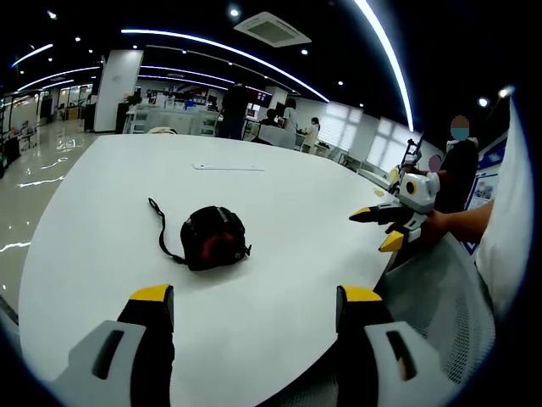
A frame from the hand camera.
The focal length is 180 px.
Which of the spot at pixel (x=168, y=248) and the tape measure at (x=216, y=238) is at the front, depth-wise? tape measure at (x=216, y=238)
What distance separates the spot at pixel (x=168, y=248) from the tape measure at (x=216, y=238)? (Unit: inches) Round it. 4
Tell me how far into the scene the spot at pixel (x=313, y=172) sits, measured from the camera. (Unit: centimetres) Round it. 101
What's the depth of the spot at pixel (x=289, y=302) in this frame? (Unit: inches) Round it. 9
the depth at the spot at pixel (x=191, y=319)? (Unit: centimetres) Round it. 17
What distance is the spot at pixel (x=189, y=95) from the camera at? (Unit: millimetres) 5019
